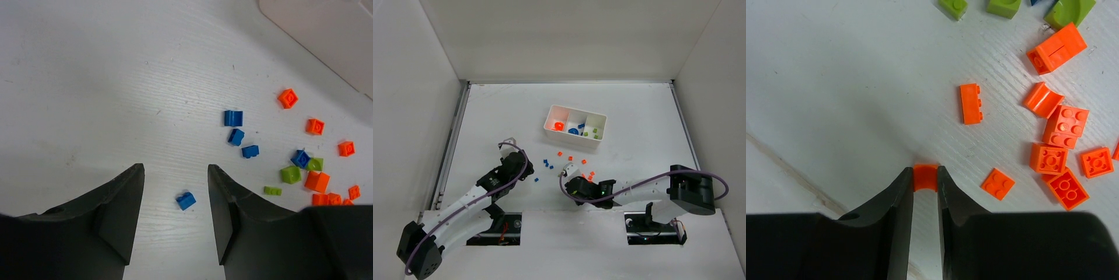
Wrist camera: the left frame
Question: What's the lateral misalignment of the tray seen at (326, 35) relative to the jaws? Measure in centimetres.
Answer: right 14.6

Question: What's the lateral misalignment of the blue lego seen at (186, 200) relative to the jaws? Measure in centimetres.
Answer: right 0.4

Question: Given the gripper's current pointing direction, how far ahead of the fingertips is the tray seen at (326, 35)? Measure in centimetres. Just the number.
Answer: 14.5

